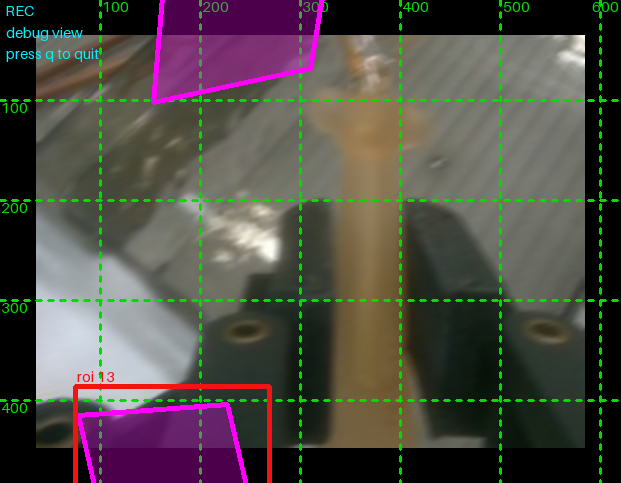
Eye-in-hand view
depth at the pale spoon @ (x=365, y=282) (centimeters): 8.2
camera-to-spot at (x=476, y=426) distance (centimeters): 7.3
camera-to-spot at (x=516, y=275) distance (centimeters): 22.9
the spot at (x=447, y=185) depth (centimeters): 25.1
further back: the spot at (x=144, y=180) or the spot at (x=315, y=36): spot at (x=315, y=36)
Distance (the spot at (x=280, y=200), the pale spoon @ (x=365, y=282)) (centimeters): 18.1
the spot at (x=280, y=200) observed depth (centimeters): 25.9
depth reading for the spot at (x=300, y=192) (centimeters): 26.0
